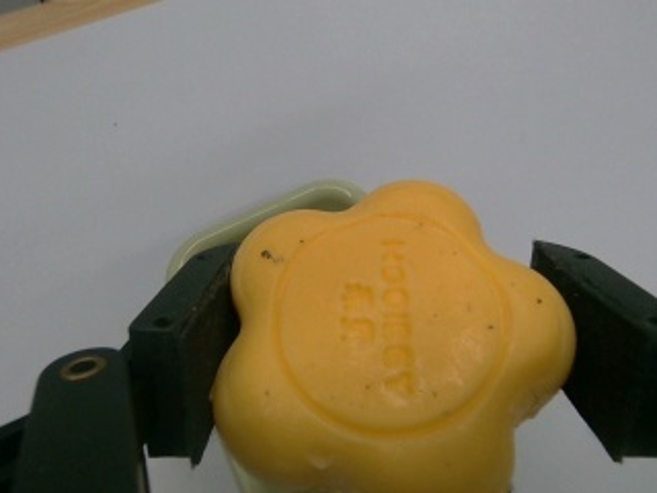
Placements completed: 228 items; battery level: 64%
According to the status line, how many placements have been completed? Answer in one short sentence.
228 items have been placed so far.
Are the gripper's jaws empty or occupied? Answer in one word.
Occupied
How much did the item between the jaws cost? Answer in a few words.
Can't tell from the photo.
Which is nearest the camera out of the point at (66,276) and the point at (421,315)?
the point at (421,315)
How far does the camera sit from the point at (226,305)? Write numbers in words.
eight centimetres
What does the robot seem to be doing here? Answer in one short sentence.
The gripper seems to be picking up or placing a flower-shaped bar of soap over a pale green dish.
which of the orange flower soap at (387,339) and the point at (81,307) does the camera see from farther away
the point at (81,307)
